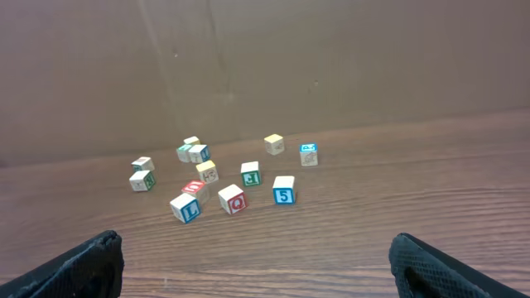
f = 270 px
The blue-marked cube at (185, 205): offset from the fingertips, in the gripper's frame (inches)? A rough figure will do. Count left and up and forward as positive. (5, -7, 10)
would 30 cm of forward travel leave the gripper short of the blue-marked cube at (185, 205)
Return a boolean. False
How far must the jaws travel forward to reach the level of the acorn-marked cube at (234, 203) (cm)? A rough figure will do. 26
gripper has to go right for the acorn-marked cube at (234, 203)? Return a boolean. False
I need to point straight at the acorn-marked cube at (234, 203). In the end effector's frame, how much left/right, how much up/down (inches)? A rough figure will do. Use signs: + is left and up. (2, -7)
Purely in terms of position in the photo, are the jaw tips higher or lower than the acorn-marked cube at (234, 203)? Lower
